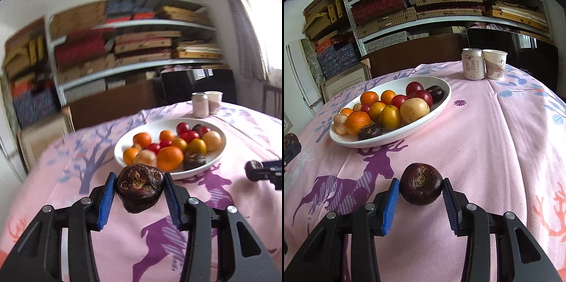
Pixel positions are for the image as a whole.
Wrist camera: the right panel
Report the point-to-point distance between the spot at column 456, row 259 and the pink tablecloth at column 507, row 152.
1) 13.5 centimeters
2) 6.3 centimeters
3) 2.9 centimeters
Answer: 1) 13.5 centimeters
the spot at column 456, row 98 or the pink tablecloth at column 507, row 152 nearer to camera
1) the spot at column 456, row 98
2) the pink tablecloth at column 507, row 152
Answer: 2) the pink tablecloth at column 507, row 152
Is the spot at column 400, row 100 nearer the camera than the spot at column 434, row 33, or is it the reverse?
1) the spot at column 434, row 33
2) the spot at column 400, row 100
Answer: 2) the spot at column 400, row 100
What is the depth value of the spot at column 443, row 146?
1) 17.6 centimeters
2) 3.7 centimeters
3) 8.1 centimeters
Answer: 1) 17.6 centimeters
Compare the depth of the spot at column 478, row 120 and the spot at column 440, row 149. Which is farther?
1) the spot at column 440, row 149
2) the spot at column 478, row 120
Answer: 2) the spot at column 478, row 120
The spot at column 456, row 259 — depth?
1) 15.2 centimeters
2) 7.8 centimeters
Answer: 2) 7.8 centimeters
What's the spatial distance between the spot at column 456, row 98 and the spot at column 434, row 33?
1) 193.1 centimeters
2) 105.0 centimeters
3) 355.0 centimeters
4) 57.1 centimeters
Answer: 2) 105.0 centimeters
